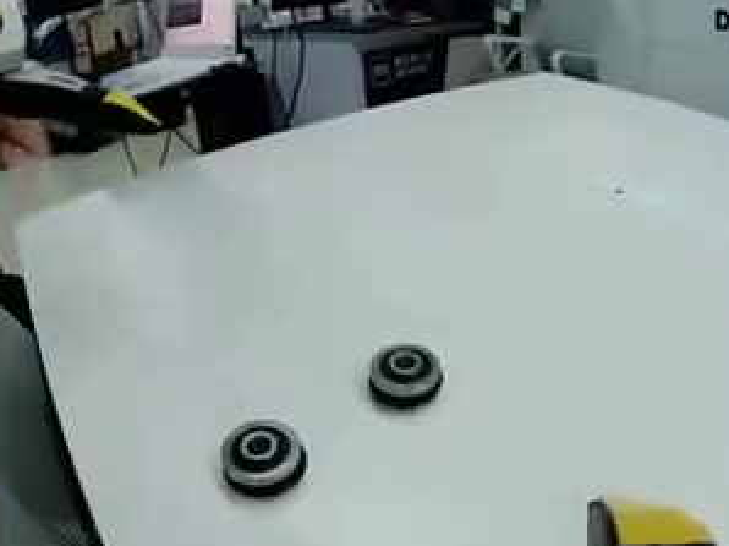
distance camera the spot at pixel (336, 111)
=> Somewhere near 2.447 m.
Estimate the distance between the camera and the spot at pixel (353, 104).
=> I'd estimate 2.353 m.
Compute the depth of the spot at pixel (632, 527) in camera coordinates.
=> The spot at pixel (632, 527) sits about 0.086 m away.
